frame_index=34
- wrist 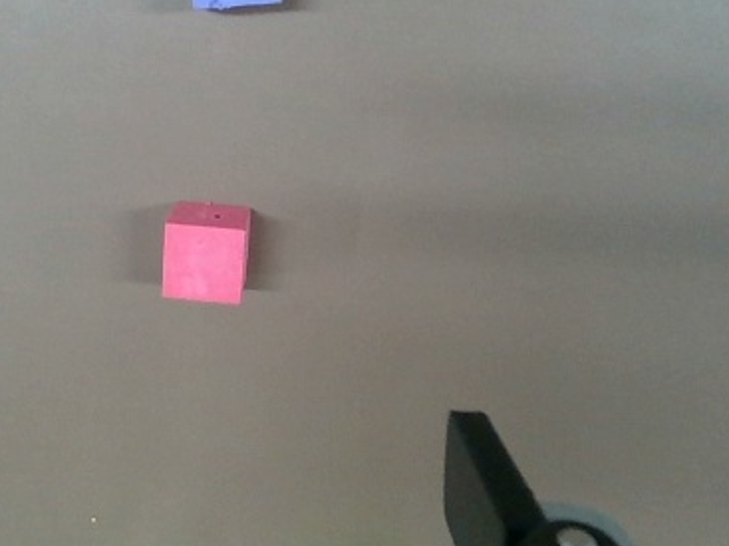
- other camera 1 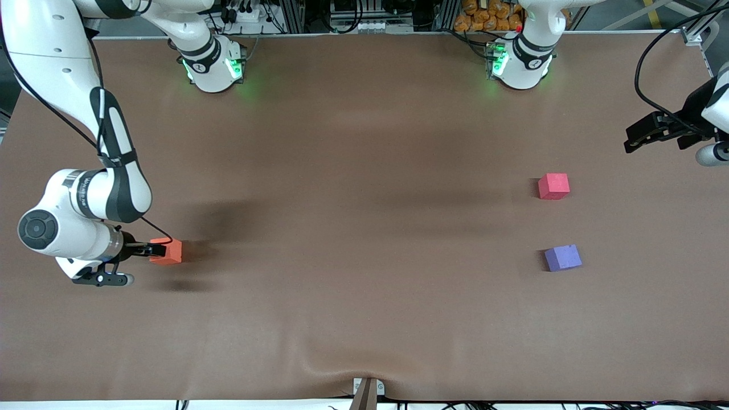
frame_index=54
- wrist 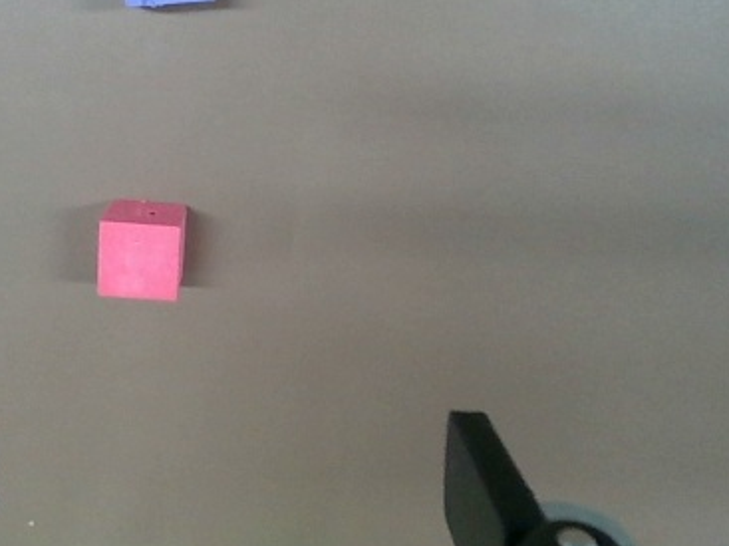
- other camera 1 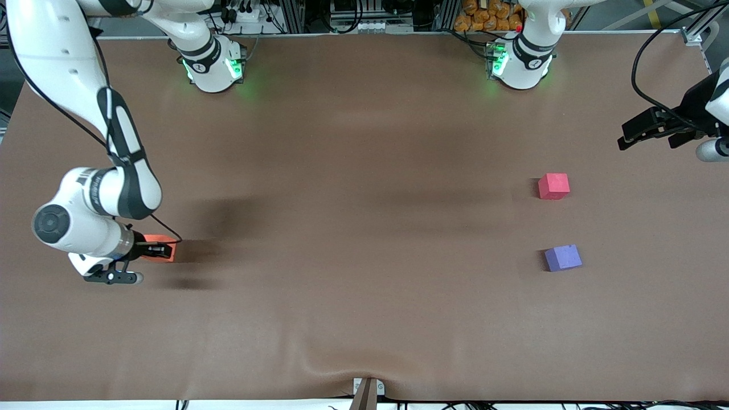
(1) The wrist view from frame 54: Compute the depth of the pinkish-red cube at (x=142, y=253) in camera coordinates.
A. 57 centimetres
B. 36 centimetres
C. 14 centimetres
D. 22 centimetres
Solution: A
